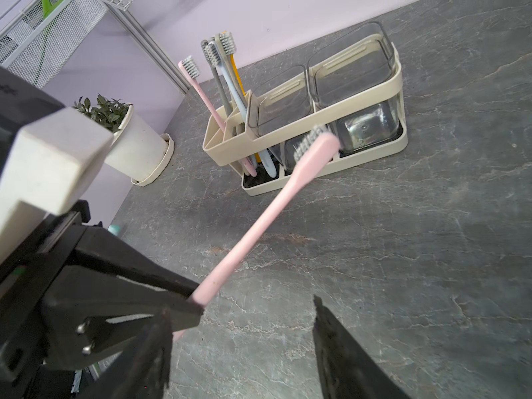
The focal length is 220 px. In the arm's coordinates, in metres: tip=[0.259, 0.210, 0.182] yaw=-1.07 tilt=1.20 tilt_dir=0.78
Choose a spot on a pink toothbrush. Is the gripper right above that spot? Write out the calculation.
Pink toothbrush: pixel (187, 65)
Spot straight below the gripper: (347, 351)
Error right in the picture ≈ -0.053 m
Error up in the picture ≈ 0.226 m
Picture right, in the arm's axes = (cos(yaw), sin(yaw)) = (cos(-1.07), sin(-1.07)) = (0.480, -0.877)
Picture up, in the arm's axes = (-sin(yaw), cos(yaw)) = (0.877, 0.480)
Move = error right × picture right + error up × picture up = -0.053 × (0.480, -0.877) + 0.226 × (0.877, 0.480) = (0.173, 0.155) m
New position = tip + move = (0.259, 0.210) + (0.173, 0.155) = (0.432, 0.365) m
Distance to move = √(0.173² + 0.155²) = 0.232 m
Lined up (within 0.02 m)? 0.232 ≥ 0.02, so no
